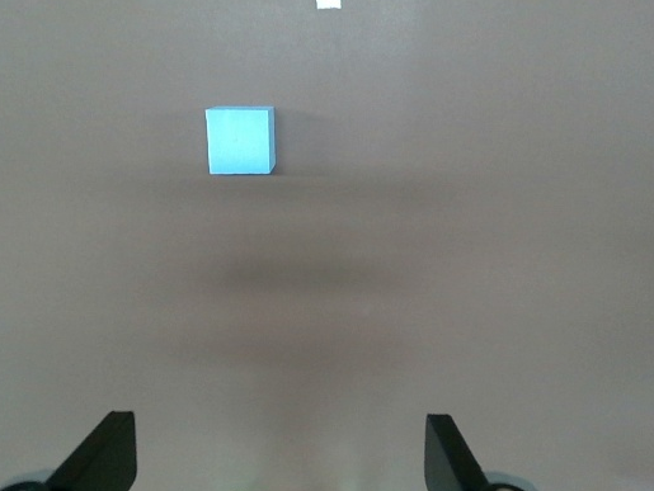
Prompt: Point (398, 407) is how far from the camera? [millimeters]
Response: 644

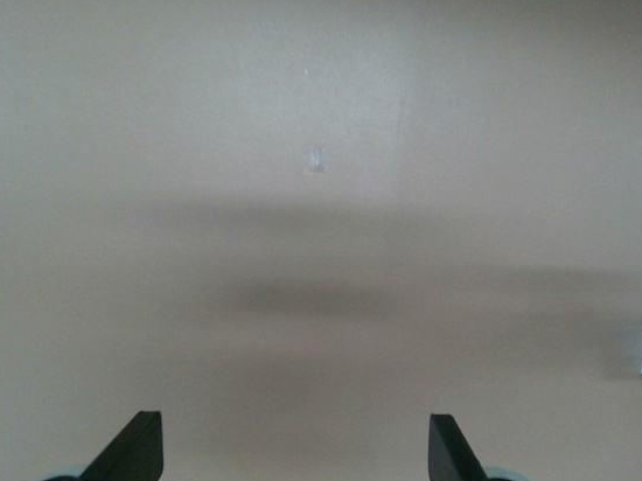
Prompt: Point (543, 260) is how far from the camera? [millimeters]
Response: 534

